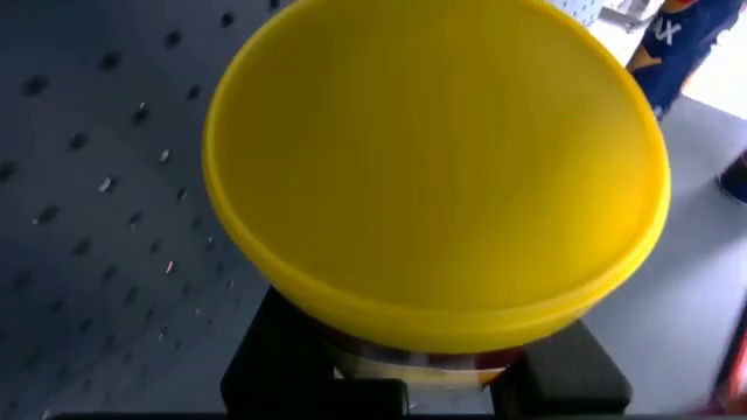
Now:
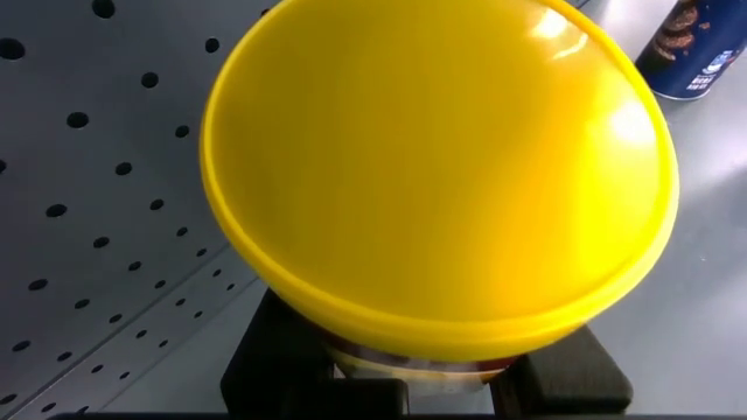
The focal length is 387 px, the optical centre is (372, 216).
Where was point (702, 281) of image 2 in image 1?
[649, 272]
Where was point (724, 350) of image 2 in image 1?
[666, 318]
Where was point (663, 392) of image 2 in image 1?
[622, 346]
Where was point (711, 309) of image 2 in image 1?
[656, 291]
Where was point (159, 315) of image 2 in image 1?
[245, 278]
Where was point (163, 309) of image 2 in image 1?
[248, 273]
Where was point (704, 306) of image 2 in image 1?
[651, 289]
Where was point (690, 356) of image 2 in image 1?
[641, 322]
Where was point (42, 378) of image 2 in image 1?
[167, 311]
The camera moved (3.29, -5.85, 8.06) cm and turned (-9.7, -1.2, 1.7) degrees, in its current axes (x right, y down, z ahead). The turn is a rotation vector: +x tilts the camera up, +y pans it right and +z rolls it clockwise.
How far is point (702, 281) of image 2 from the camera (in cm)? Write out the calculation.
In image 1: (649, 272)
Lens distortion: small
Corrected for the turn = (649, 272) rotated by (9.7, 1.2, -1.7) degrees = (660, 198)
Parallax in y = 198 - 281 = -83 px
Pixels from centre = 198 - 216 = -18 px
Depth = (focal length * move down - pixels from centre * move ahead) / parallax = (387 * (-5.85) - (-18) * 8.06) / (-83) = (-2263.95 - (-145.08)) / (-83) = -2118.87 / (-83) = 25.5 cm
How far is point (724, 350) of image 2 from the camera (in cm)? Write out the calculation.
In image 1: (666, 318)
Lens distortion: small
Corrected for the turn = (666, 318) rotated by (9.7, 1.2, -1.7) degrees = (672, 243)
Parallax in y = 243 - 350 = -107 px
Pixels from centre = 243 - 216 = 27 px
Depth = (focal length * move down - pixels from centre * move ahead) / parallax = (387 * (-5.85) - 27 * 8.06) / (-107) = (-2263.95 - 217.62) / (-107) = -2481.57 / (-107) = 23.2 cm
